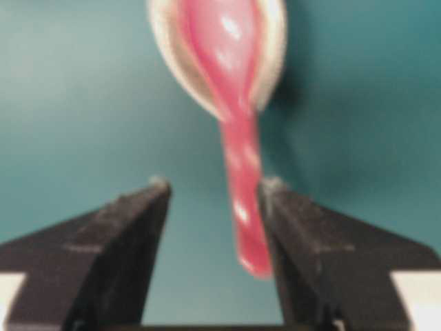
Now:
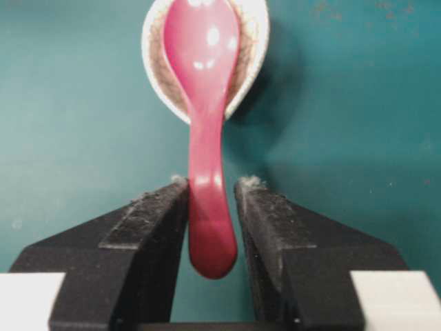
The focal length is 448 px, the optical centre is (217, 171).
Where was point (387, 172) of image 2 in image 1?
[395, 140]
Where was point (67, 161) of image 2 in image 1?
[100, 142]
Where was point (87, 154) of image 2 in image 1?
[118, 135]
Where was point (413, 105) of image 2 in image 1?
[418, 72]
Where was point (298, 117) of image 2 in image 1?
[313, 89]
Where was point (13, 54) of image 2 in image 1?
[10, 24]
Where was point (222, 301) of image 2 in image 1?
hidden
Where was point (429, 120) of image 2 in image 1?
[432, 87]
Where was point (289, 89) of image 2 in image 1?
[302, 58]
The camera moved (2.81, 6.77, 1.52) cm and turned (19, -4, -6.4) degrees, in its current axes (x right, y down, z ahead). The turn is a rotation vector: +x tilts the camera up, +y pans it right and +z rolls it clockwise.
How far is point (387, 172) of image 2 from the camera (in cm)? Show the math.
Match in image 1: (395, 140)
Lens distortion: small
With the camera's turn undone = (395, 140) rotated by (-19, 4, 6.4) degrees = (435, 317)
Shift in y = 317 - 172 = 145 px
Pixels from centre = 317 - 171 = 146 px
Depth = (focal length * move down - pixels from centre * move ahead) / shift = (448 * 6.77 - 146 * 1.52) / 145 = (3032.96 - 221.92) / 145 = 2811.04 / 145 = 19.4 cm
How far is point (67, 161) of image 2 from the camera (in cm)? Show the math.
Match in image 1: (100, 142)
Lens distortion: small
With the camera's turn undone = (100, 142) rotated by (-19, 4, 6.4) degrees = (126, 281)
Shift in y = 281 - 161 = 120 px
Pixels from centre = 281 - 171 = 110 px
Depth = (focal length * move down - pixels from centre * move ahead) / shift = (448 * 6.77 - 110 * 1.52) / 120 = (3032.96 - 167.2) / 120 = 2865.76 / 120 = 23.9 cm
